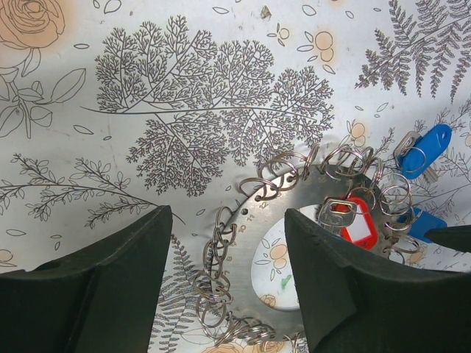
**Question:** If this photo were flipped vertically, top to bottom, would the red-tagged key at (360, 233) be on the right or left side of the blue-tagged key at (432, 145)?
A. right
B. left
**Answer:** B

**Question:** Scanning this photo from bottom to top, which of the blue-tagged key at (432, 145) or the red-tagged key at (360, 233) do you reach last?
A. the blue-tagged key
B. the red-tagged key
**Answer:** A

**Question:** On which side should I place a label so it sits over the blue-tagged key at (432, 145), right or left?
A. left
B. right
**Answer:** B

